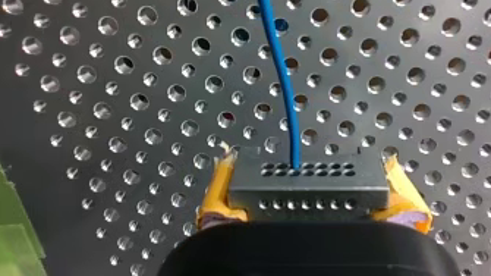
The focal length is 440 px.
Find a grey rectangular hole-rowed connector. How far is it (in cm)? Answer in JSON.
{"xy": [331, 191], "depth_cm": 11.2}
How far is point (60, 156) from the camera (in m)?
0.238
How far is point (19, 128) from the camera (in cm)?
23.2
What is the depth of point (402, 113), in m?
0.231
